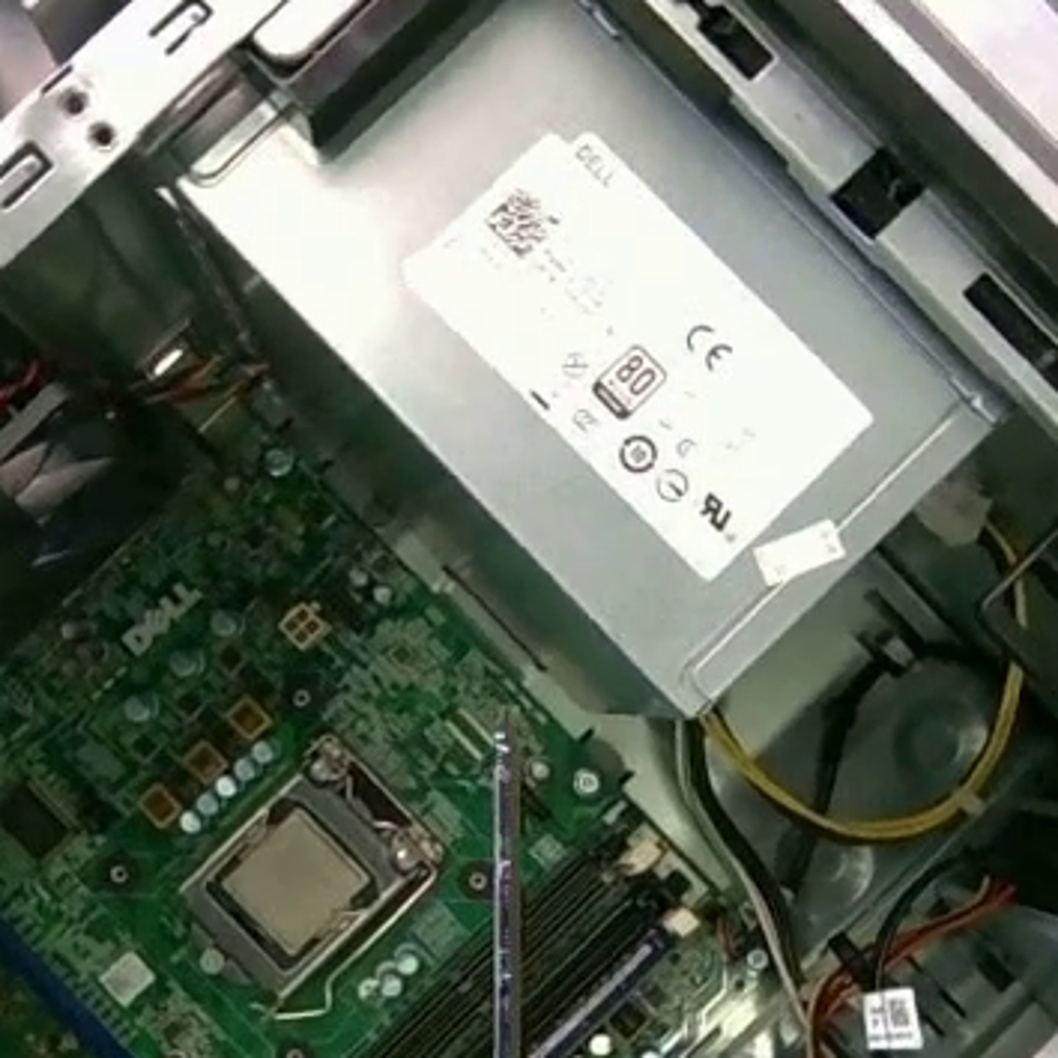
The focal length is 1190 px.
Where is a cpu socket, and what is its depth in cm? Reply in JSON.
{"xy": [330, 862], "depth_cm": 34.4}
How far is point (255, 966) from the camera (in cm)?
34.4
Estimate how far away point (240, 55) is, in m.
0.204
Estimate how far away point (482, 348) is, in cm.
21.2
